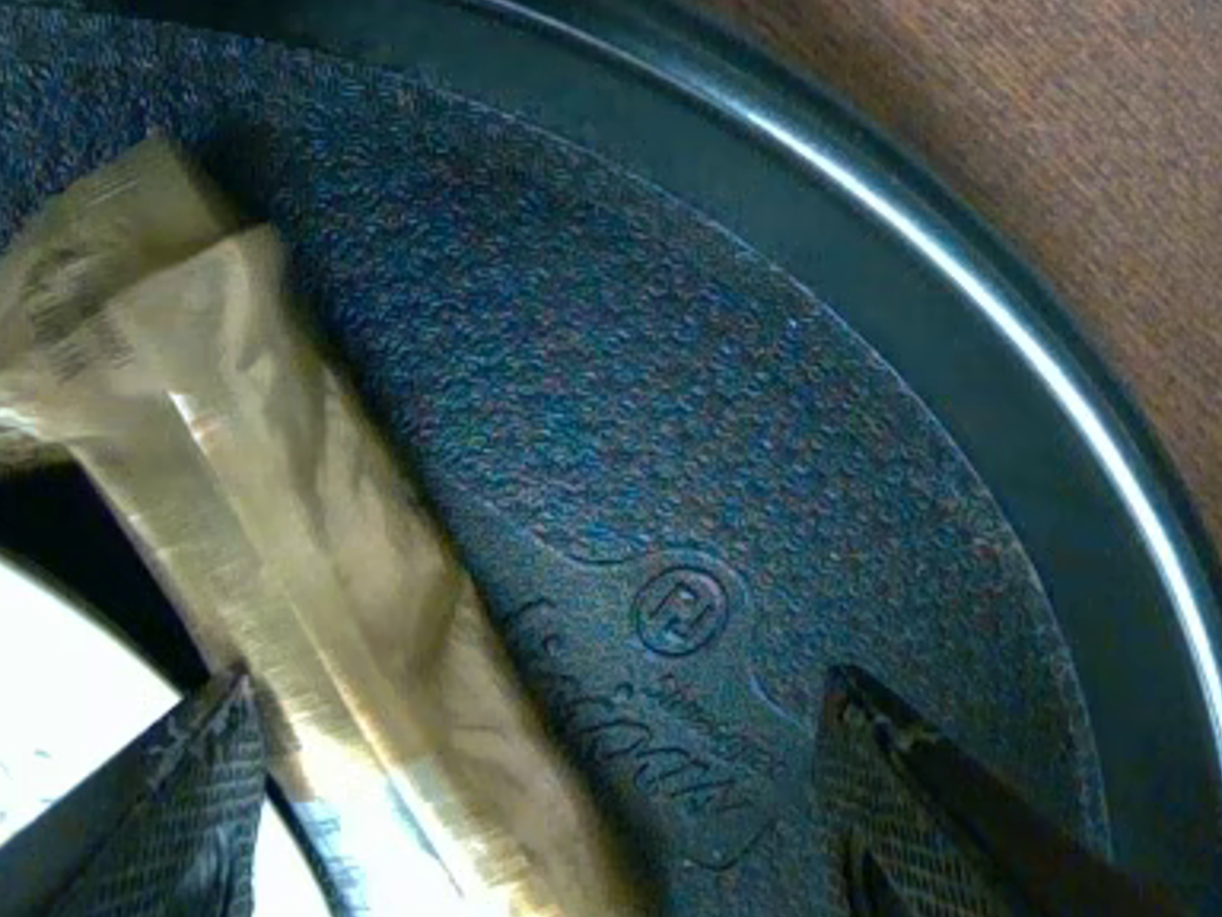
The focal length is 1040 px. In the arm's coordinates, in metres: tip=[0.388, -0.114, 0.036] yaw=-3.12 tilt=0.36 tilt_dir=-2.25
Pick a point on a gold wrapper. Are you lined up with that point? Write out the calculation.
Gold wrapper: pixel (275, 533)
Going straight down, the gripper lands at: (461, 551)
Offset right in the picture ≈ -0.024 m
Offset up in the picture ≈ 0.010 m
Picture right, in the arm's axes = (cos(yaw), sin(yaw)) = (cos(-3.12), sin(-3.12)) = (-1.000, -0.022)
Picture up, in the arm's axes = (-sin(yaw), cos(yaw)) = (0.022, -1.000)
Move = offset right · picture right + offset up · picture up = -0.024 · (-1.000, -0.022) + 0.010 · (0.022, -1.000) = (0.024, -0.009) m
New position = tip + move = (0.388, -0.114) + (0.024, -0.009) = (0.412, -0.123) m
Distance to move = √(0.024² + (-0.009)²) = 0.026 m
Lined up (within 0.02 m)? 0.026 ≥ 0.02, so no
